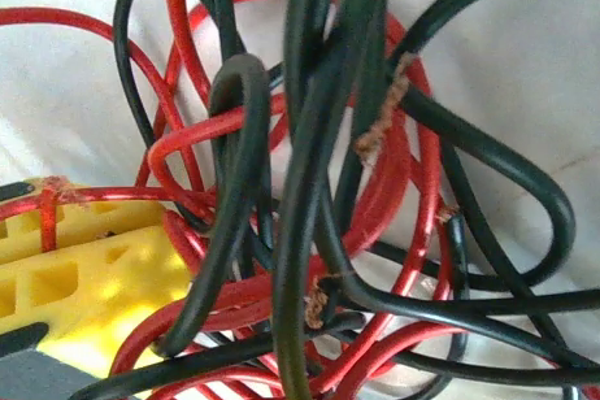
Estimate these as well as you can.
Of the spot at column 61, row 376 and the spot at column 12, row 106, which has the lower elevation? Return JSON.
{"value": "spot at column 12, row 106"}
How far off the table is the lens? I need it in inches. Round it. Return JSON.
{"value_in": 3}
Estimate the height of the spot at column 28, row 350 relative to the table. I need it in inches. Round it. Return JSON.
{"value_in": 2}
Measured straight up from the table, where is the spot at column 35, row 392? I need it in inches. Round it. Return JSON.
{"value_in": 2}
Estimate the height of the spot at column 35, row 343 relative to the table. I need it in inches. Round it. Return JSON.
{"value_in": 2}
